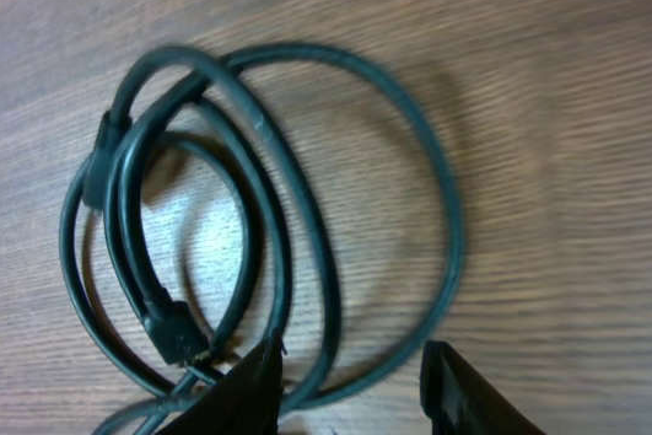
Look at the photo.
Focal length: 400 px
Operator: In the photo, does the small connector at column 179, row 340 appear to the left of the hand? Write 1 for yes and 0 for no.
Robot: 1
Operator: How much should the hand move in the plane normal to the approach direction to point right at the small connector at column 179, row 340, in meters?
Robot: 0.063 m left, 0.029 m down
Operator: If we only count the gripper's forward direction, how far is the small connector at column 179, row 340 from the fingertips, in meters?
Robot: about 0.037 m
